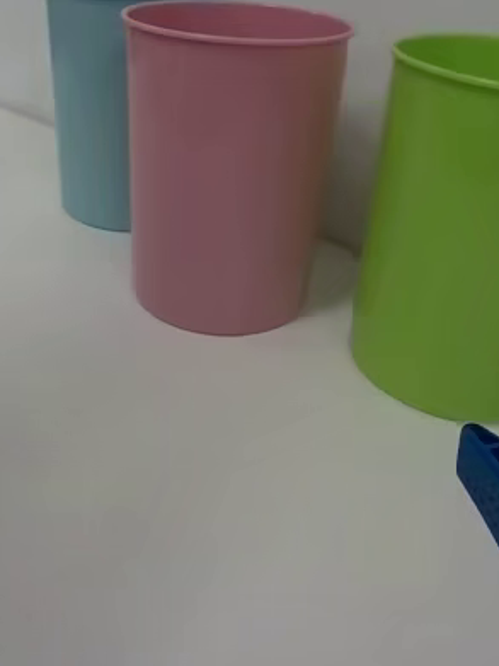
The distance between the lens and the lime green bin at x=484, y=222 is 38.2 cm.
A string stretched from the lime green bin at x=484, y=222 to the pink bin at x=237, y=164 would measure 15.7 cm.
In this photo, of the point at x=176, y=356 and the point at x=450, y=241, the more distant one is the point at x=176, y=356.
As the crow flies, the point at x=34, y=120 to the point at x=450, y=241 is 70.1 cm.
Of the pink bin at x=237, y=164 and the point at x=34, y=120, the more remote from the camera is the point at x=34, y=120.
